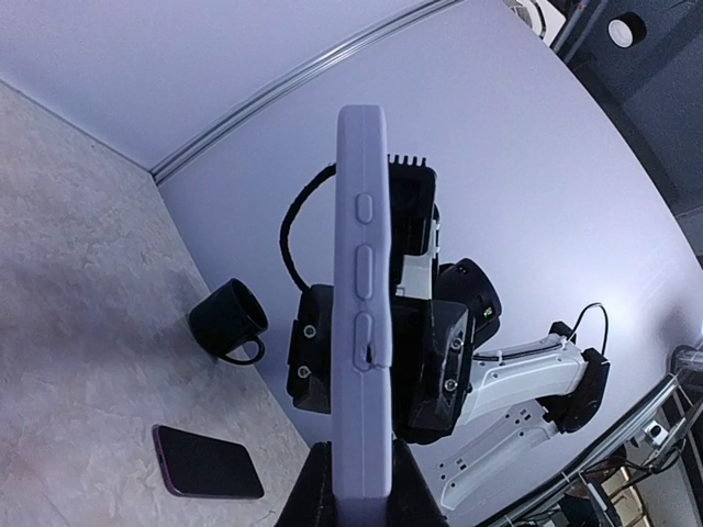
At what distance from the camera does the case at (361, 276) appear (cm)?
7.4
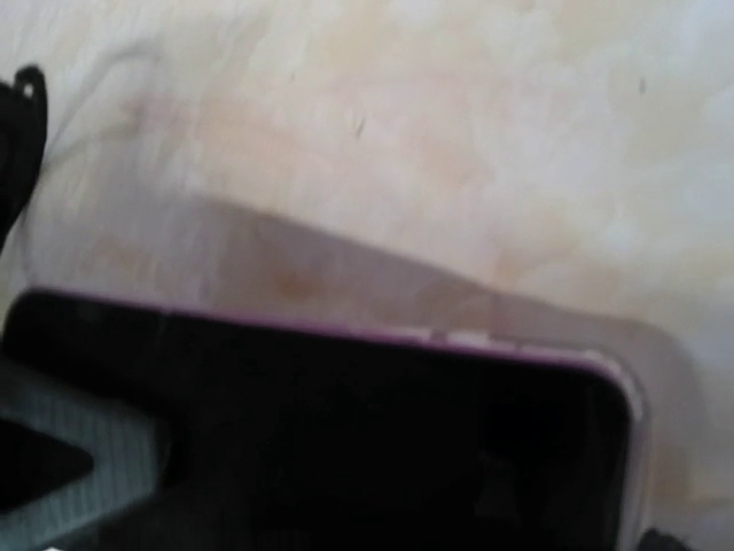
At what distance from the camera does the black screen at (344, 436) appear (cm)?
10.8
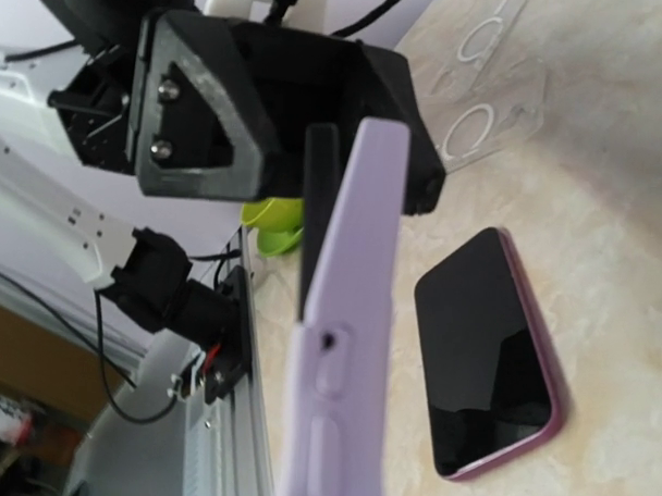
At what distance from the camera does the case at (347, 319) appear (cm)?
7.3
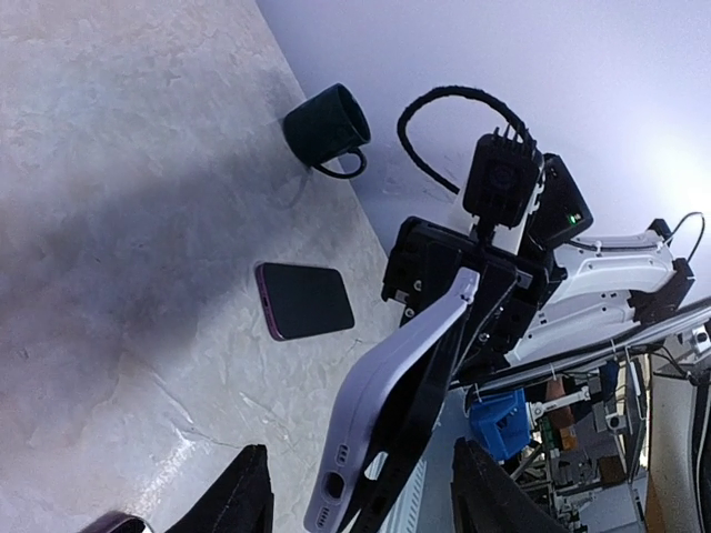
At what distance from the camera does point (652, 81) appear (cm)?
49.0
